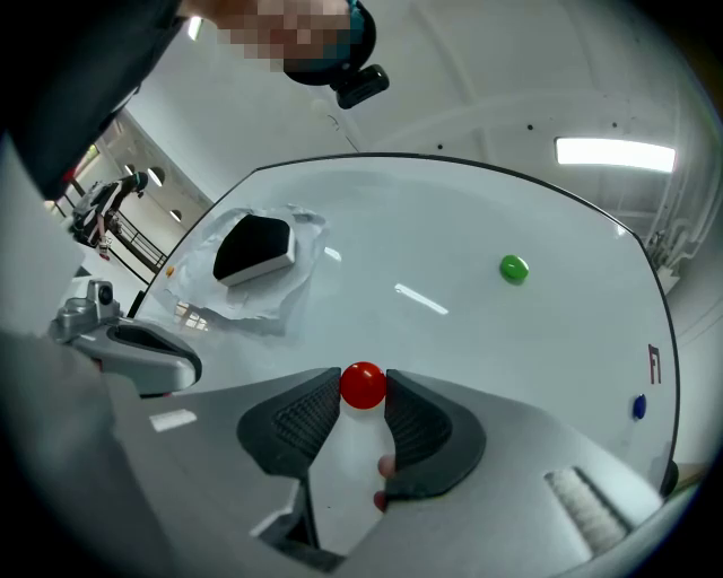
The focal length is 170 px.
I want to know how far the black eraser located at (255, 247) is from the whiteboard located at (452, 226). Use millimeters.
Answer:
238 millimeters
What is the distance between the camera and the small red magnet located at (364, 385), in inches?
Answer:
4.1 inches
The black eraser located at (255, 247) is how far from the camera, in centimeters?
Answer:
17.9 centimeters
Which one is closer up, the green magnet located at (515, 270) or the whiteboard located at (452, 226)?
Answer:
the green magnet
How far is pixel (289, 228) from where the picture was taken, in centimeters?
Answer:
19.5 centimeters
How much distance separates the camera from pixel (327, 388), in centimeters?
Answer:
8.7 centimeters
